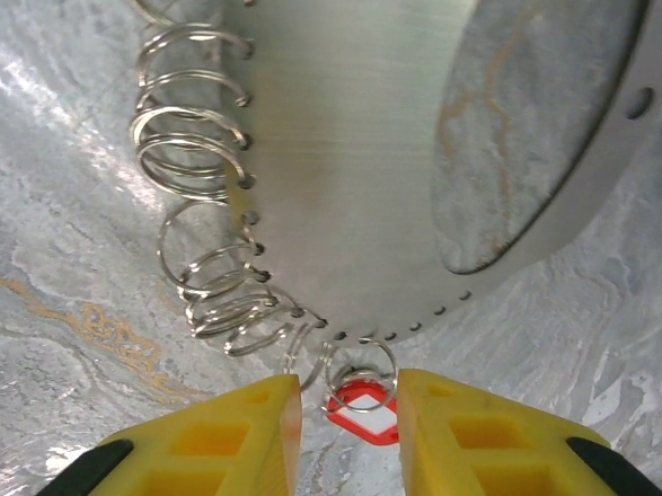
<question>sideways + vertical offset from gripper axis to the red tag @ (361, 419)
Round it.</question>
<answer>right: 1 centimeter, down: 7 centimeters</answer>
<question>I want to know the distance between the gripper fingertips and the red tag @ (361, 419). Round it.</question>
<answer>8 centimeters</answer>
